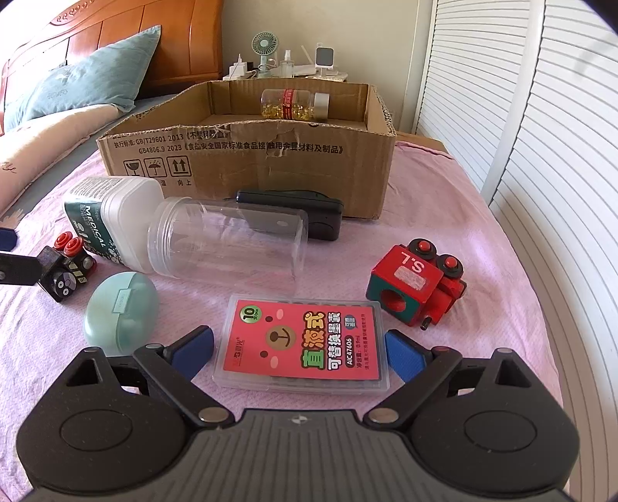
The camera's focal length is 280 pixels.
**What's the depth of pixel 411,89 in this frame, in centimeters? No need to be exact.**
About 105 cm.

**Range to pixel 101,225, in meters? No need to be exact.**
Looks like 0.16 m.

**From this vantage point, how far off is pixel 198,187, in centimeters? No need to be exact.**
The camera is 22 cm from pixel 198,187.

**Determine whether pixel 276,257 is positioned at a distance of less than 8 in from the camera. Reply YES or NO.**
YES.

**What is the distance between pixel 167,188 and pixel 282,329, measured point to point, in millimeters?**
They're about 167 mm apart.

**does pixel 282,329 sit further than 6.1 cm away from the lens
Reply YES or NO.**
YES.

